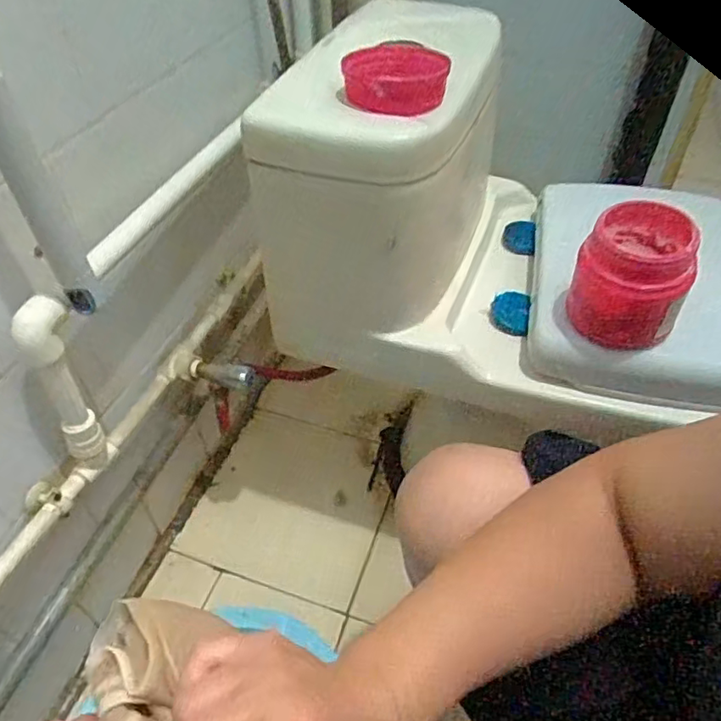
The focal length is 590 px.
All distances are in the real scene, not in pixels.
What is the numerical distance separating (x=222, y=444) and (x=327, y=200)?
1.935 ft

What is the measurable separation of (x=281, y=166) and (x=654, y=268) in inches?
13.14

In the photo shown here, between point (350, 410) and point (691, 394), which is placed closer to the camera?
point (691, 394)

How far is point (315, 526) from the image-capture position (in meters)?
0.931

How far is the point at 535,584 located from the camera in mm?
345

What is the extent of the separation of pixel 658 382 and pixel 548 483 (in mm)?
245

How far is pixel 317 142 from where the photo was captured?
499 millimetres

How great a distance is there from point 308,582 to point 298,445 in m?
0.249

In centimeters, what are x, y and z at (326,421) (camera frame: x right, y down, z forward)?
(-6.1, 11.2, 107.0)

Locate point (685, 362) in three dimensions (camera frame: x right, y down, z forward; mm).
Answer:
(309, 2, 558)

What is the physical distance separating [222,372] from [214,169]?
0.862ft

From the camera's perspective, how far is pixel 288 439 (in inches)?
41.43

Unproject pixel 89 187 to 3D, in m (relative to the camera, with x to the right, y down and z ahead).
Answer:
(-0.440, -0.280, 0.952)

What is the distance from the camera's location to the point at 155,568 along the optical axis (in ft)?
2.986

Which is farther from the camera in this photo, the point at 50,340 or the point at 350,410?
the point at 350,410

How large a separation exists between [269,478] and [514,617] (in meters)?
0.729

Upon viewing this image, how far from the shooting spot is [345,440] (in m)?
1.062

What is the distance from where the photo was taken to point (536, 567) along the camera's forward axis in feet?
1.149

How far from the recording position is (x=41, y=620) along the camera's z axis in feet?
2.112

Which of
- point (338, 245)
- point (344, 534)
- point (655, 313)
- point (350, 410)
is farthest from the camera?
point (350, 410)

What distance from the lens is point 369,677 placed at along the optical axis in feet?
1.040

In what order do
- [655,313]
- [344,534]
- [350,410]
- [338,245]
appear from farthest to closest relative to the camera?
1. [350,410]
2. [344,534]
3. [338,245]
4. [655,313]
